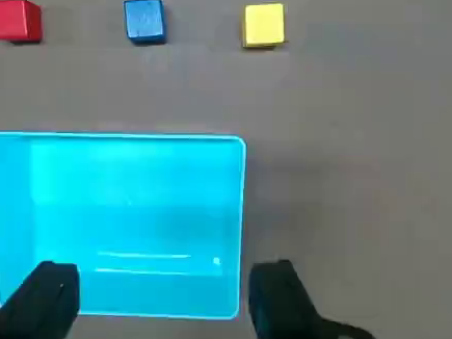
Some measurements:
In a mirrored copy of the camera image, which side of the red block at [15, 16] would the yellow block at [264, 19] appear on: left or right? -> Left.
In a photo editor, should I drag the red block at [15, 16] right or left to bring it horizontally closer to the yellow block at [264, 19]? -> Right.
